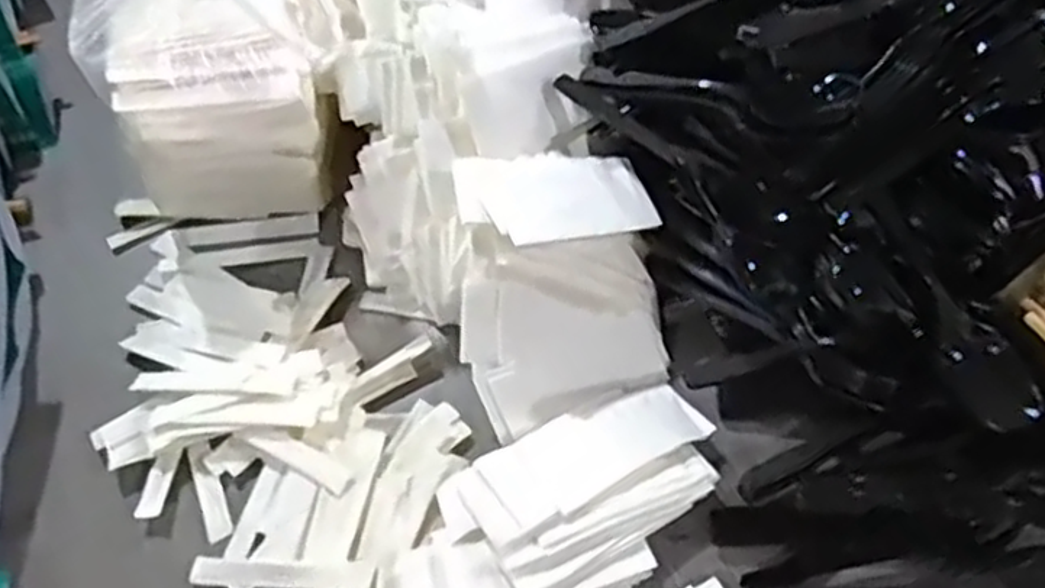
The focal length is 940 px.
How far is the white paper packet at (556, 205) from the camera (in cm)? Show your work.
Endpoints: (458, 206), (648, 193)
Real size ~ 9.8 cm
Size in pixels = sqrt((648 - 458)**2 + (206 - 193)**2) = 190 px
Distance = focal length * real size / size in pixels = 940 * 9.8 / 190 = 48.5 cm
